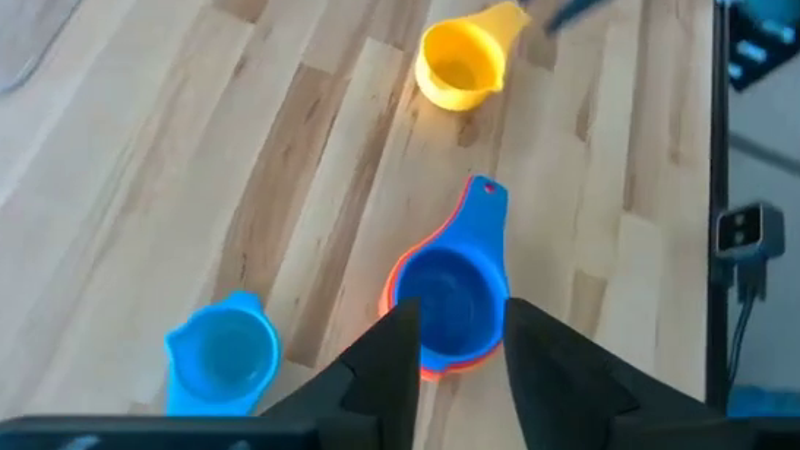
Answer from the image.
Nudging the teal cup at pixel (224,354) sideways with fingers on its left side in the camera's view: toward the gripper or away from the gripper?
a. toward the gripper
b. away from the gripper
a

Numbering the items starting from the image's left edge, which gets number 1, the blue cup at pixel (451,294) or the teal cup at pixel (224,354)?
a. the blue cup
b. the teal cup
b

